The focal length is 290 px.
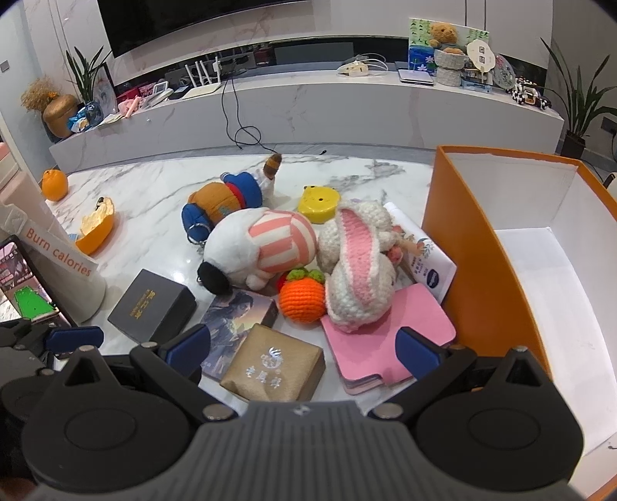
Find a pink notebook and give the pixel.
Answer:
(390, 347)

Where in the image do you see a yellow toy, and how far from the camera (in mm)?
[320, 202], 344 mm

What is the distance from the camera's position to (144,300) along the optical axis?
0.263 meters

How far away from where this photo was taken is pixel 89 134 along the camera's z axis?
4.625ft

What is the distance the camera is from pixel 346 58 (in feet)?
3.878

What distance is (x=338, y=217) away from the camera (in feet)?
0.748

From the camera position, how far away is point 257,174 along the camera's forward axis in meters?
0.340

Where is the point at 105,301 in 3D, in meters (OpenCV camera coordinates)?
(-0.259, 0.053, 0.310)

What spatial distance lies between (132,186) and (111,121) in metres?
1.373

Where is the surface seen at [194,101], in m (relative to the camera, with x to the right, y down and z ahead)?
(-0.543, -0.788, 1.200)

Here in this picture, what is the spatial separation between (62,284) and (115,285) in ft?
0.288

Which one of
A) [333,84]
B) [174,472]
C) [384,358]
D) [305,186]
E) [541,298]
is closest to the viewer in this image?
[174,472]

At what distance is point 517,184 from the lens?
0.812 feet

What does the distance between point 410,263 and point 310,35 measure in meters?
1.356

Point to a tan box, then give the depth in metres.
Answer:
(276, 364), 0.197 metres

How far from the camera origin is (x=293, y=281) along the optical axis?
0.251 m

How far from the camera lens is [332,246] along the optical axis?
243mm

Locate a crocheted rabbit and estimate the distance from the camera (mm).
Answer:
[359, 270], 203 mm

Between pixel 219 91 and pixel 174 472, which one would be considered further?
pixel 219 91

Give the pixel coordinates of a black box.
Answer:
(152,306)

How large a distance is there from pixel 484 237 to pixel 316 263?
0.550 feet

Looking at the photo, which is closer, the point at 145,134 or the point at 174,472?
the point at 174,472
